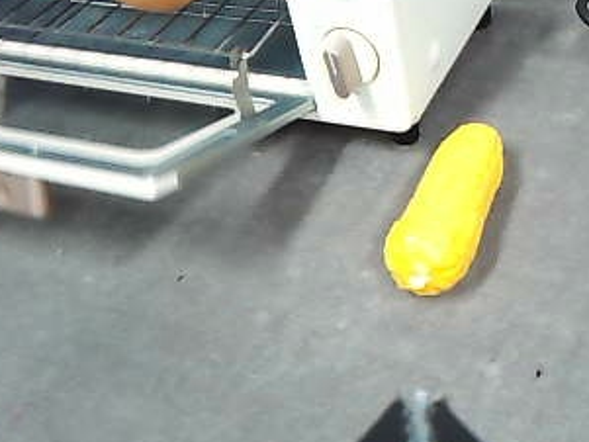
larger camera distance the spot at pixel [34, 288] or the spot at pixel [288, 349] ... The spot at pixel [34, 288].
range to the cob at [447, 210] ... 459 mm.
the spot at pixel [288, 349] ↔ the cob at [447, 210] distance ... 110 mm.
the spot at pixel [566, 411] camera range ... 394 mm.
depth reading for the spot at pixel [362, 153] ... 568 mm.
which nearer the spot at pixel [272, 14] vs the spot at pixel [177, 394] ... The spot at pixel [177, 394].
sensor-to-spot at pixel [449, 67] distance ... 563 mm.
